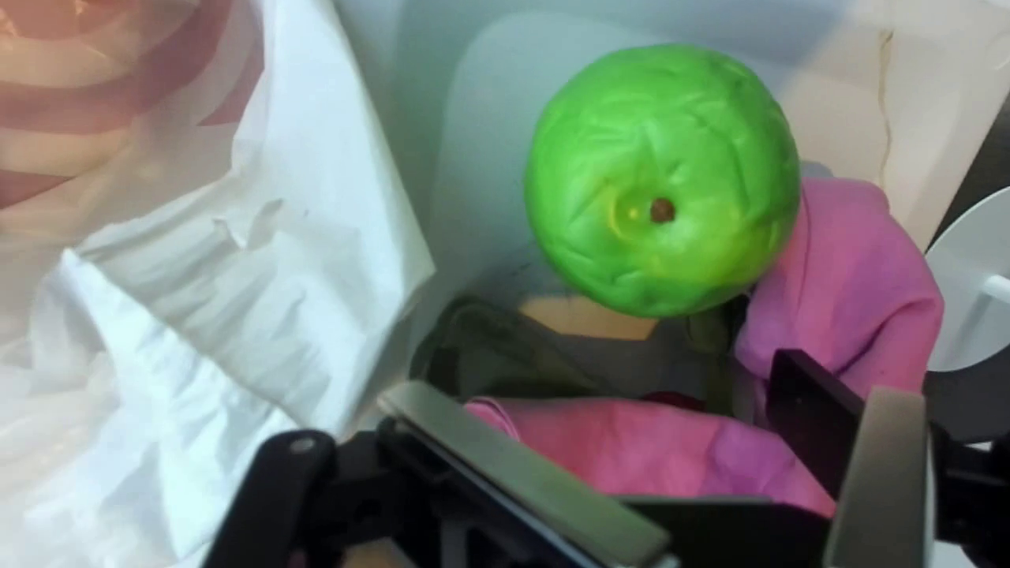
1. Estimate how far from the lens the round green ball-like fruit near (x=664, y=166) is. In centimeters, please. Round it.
About 15 centimeters
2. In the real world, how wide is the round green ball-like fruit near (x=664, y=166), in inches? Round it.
About 3 inches
